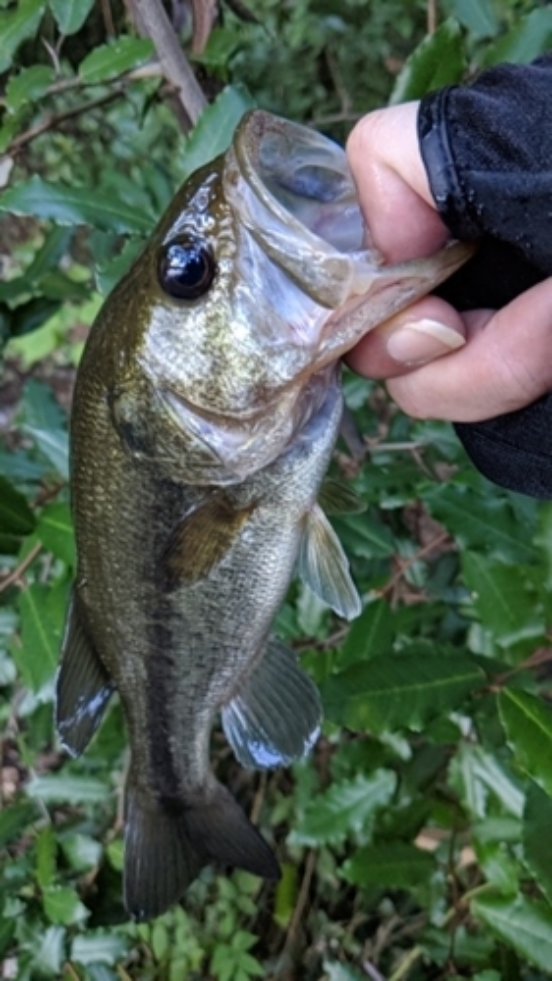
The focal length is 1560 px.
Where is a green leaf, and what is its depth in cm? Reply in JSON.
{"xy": [399, 691], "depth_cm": 41.1}
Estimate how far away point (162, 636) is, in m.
0.40
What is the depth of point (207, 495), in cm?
37.2
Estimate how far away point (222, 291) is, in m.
0.34
